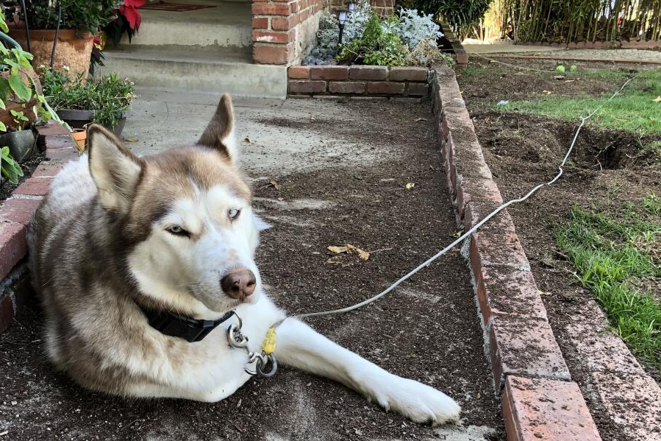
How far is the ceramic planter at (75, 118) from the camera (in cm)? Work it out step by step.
Endpoints: (56, 113), (94, 115)
True size ≈ 25.5 cm
Size in pixels = √((94 - 56)² + (115 - 113)²) = 38 px
Focal length ≈ 630 px
Distance from the camera = focal length · true size / size in pixels = 630 · 25.5 / 38 = 422.8 cm
